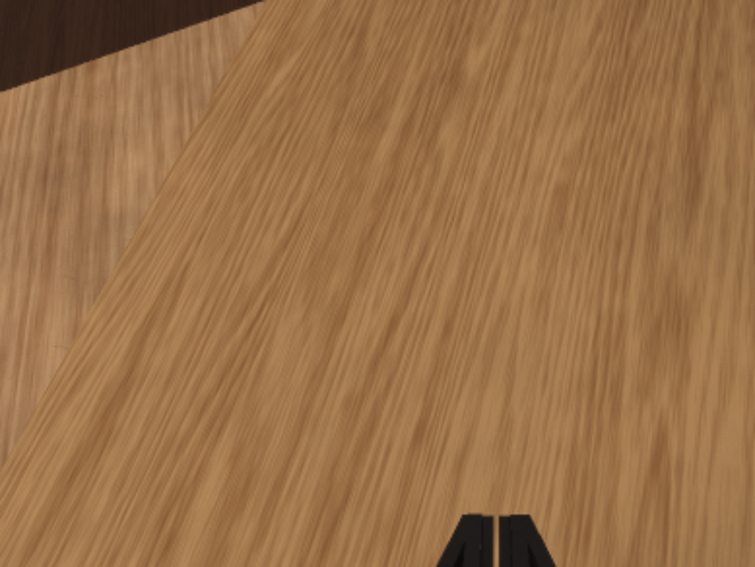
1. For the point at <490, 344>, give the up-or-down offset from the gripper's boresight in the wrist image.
up by 0.5 cm
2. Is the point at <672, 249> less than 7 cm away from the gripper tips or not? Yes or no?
no
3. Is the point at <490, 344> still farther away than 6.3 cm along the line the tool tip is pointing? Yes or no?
yes
